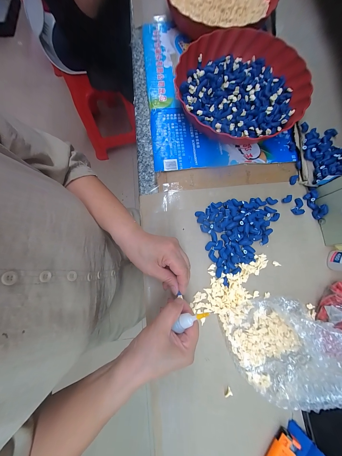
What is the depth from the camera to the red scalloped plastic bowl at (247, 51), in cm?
32.4
